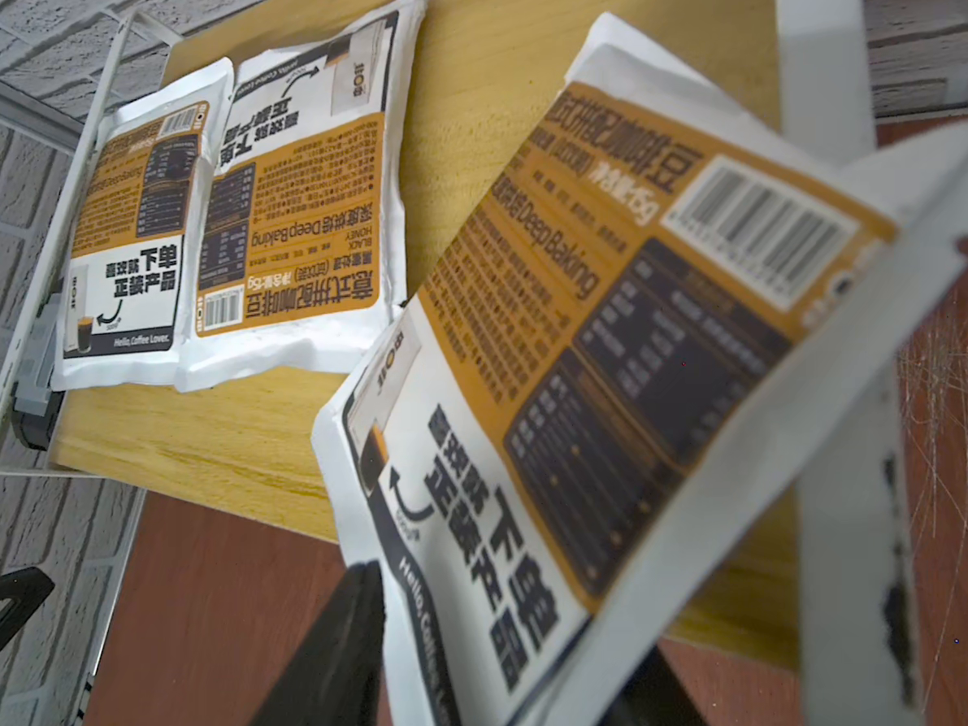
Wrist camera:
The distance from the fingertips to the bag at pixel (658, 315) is 56 mm.
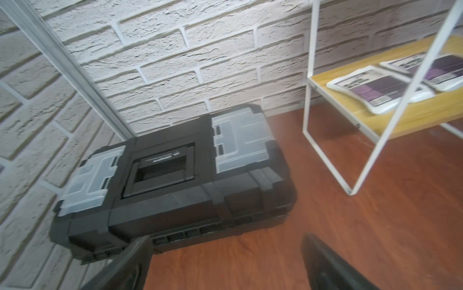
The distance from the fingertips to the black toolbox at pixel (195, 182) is 154 mm.
